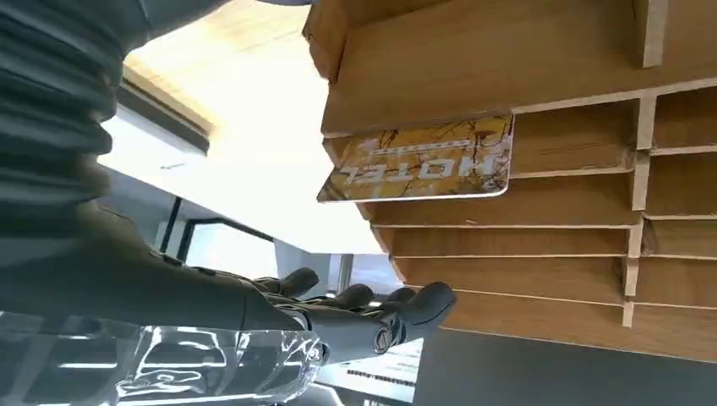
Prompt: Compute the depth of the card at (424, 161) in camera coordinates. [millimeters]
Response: approx. 100mm

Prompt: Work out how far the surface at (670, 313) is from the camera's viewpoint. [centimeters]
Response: approx. 15.5cm

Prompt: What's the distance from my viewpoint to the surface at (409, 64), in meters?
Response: approx. 0.123m

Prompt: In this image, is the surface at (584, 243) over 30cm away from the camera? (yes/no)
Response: no

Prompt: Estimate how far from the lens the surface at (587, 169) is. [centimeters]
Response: approx. 10.7cm

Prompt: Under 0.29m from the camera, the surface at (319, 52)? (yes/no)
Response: yes

